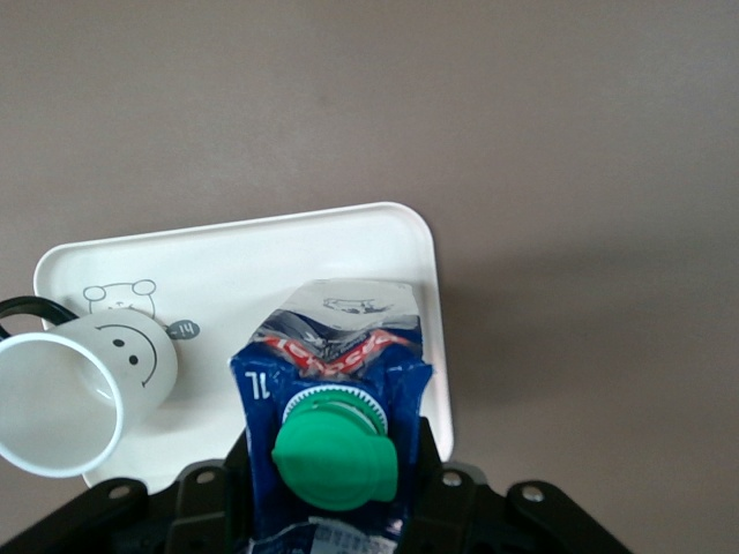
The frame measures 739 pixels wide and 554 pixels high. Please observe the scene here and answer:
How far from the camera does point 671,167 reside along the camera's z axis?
319mm

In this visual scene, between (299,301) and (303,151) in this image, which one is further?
(303,151)

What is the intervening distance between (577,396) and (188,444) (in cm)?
31.7

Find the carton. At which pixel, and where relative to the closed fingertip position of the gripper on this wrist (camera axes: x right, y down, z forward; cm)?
[336,438], offset (0.1, -1.4, -3.7)

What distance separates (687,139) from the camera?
31.5cm

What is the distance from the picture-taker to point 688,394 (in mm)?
343

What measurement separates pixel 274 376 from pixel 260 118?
0.799 ft

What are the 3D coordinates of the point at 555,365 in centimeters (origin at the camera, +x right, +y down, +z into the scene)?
(14.2, 6.7, 34.5)

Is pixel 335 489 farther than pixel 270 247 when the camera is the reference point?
No

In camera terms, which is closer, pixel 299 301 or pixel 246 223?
pixel 299 301

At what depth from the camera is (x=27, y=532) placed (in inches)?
3.70

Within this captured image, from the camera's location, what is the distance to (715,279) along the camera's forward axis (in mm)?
329

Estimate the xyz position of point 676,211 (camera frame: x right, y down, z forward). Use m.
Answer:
(0.222, -0.049, 0.323)

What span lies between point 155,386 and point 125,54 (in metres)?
0.245

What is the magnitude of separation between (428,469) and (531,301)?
0.802ft

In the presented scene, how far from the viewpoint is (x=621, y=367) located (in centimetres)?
34.2

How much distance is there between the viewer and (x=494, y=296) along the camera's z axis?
0.340 m

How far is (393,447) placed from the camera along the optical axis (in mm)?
127
